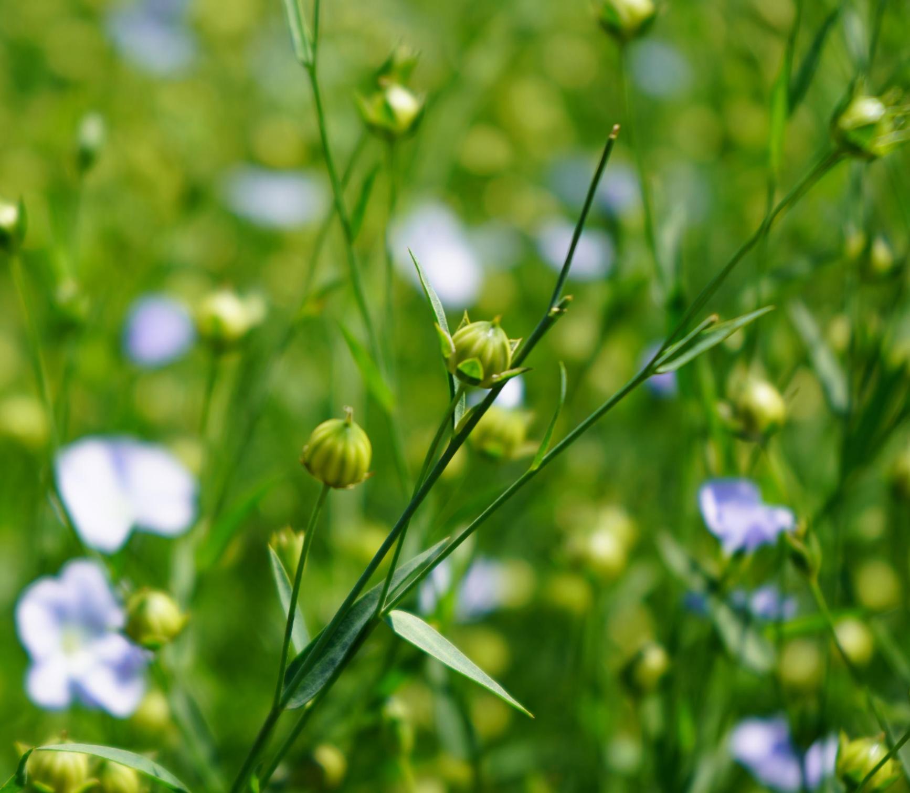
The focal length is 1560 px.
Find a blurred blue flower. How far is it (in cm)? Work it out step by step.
Location: (79, 643)
Opposite edges: (48, 575), (121, 717)
Size in pixels = sqrt((121 - 48)^2 + (717 - 575)^2) = 160 px
True size: about 2.2 cm
Depth = focal length * true size / size in pixels = 1560 * 2.2 / 160 = 21.5 cm
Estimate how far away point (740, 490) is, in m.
0.215
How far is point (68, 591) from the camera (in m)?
0.225
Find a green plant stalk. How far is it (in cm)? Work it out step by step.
Location: (297, 586)
Opposite edges: (272, 703), (323, 484)
Size in pixels = sqrt((323 - 272)^2 + (703 - 484)^2) = 225 px
True size: about 2.3 cm
Depth = focal length * true size / size in pixels = 1560 * 2.3 / 225 = 15.9 cm
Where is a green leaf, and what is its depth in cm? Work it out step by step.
Location: (441, 330)
Opposite edges: (413, 251), (461, 419)
Size in pixels = sqrt((461 - 413)^2 + (419 - 251)^2) = 175 px
True size: about 1.8 cm
Depth = focal length * true size / size in pixels = 1560 * 1.8 / 175 = 16.0 cm
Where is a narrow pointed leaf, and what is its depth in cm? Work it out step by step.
Location: (348, 632)
Opposite edges: (288, 708), (447, 537)
Size in pixels = sqrt((447 - 288)^2 + (708 - 537)^2) = 233 px
True size: about 2.5 cm
Depth = focal length * true size / size in pixels = 1560 * 2.5 / 233 = 16.7 cm
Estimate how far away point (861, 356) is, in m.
0.231
